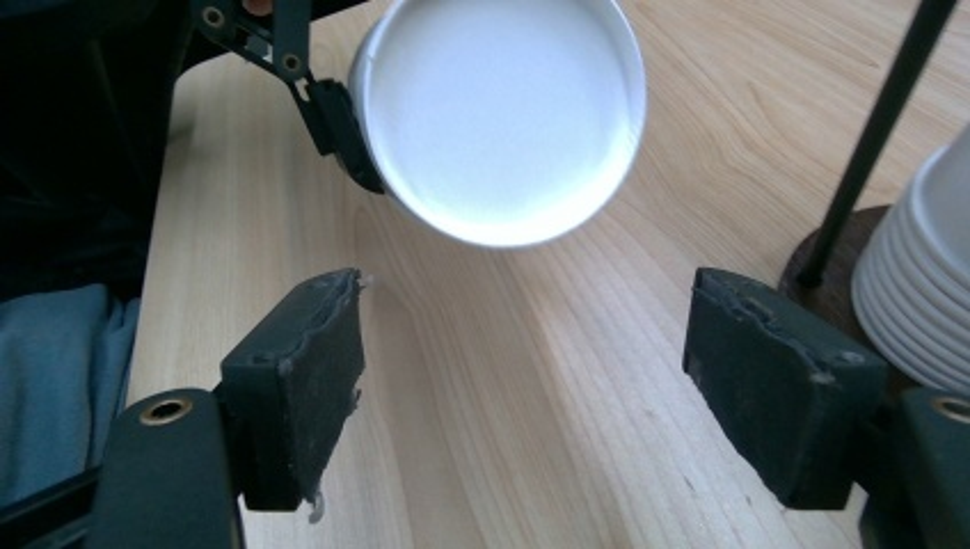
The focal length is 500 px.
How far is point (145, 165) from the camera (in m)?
0.349
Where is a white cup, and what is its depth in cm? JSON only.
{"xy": [499, 83], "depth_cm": 14.8}
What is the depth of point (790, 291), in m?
0.182
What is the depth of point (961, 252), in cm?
12.6
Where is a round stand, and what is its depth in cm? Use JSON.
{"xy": [827, 300], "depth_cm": 17.6}
